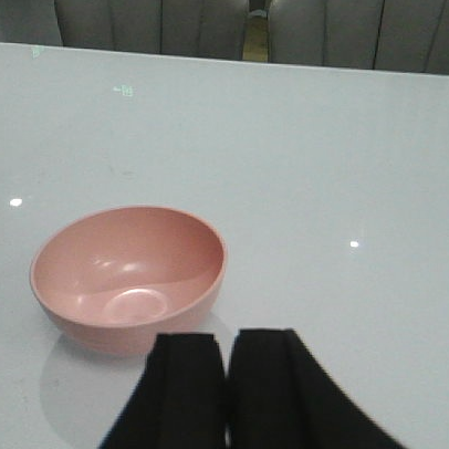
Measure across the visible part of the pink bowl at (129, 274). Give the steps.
Physical size ≈ 13.3 cm
Edge pixels: (50, 316), (218, 234)
Apparent size = sqrt((218 - 50)^2 + (316 - 234)^2) = 187 px
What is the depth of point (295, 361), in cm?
9.8
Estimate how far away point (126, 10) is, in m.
1.361
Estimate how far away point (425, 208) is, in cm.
54.6
